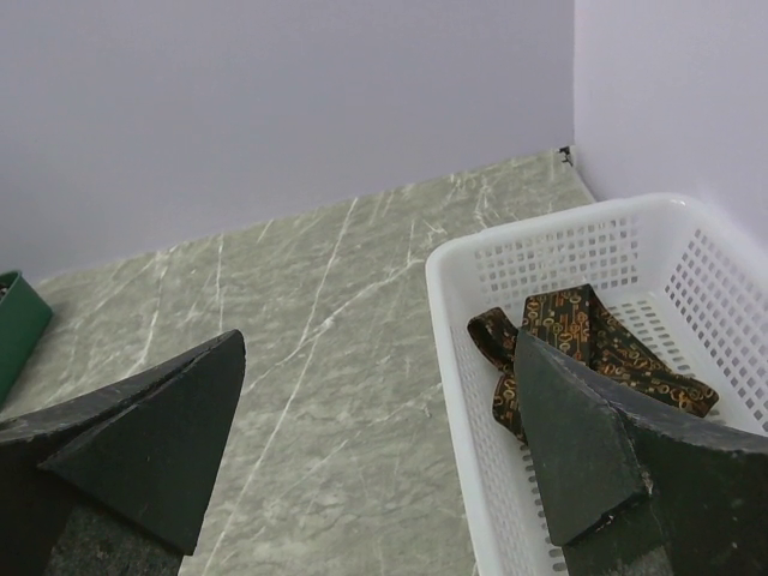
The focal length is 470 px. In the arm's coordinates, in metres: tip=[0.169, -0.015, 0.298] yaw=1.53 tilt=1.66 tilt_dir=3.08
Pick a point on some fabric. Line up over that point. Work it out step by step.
Fabric: pixel (569, 318)
Where the gripper would land: (468, 539)
Error right in the picture ≈ 0.110 m
Error up in the picture ≈ 0.208 m
Picture right, in the arm's axes = (cos(yaw), sin(yaw)) = (cos(1.53), sin(1.53)) = (0.041, 0.999)
Picture up, in the arm's axes = (-sin(yaw), cos(yaw)) = (-0.999, 0.041)
Move = error right × picture right + error up × picture up = 0.110 × (0.041, 0.999) + 0.208 × (-0.999, 0.041) = (-0.203, 0.118) m
Target = tip + move = (0.169, -0.015) + (-0.203, 0.118) = (-0.034, 0.103) m
Length of the move = √((-0.203)² + 0.118²) = 0.235 m
Lined up already (within 0.02 m)? 0.235 ≥ 0.02, so no
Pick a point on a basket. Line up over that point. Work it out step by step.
Basket: pixel (676, 273)
Where the gripper would land: (468, 539)
Error right in the picture ≈ 0.221 m
Error up in the picture ≈ 0.245 m
Picture right, in the arm's axes = (cos(yaw), sin(yaw)) = (cos(1.53), sin(1.53)) = (0.041, 0.999)
Picture up, in the arm's axes = (-sin(yaw), cos(yaw)) = (-0.999, 0.041)
Move = error right × picture right + error up × picture up = 0.221 × (0.041, 0.999) + 0.245 × (-0.999, 0.041) = (-0.236, 0.231) m
Target = tip + move = (0.169, -0.015) + (-0.236, 0.231) = (-0.067, 0.216) m
Length of the move = √((-0.236)² + 0.231²) = 0.330 m
Lined up already (within 0.02 m)? 0.330 ≥ 0.02, so no
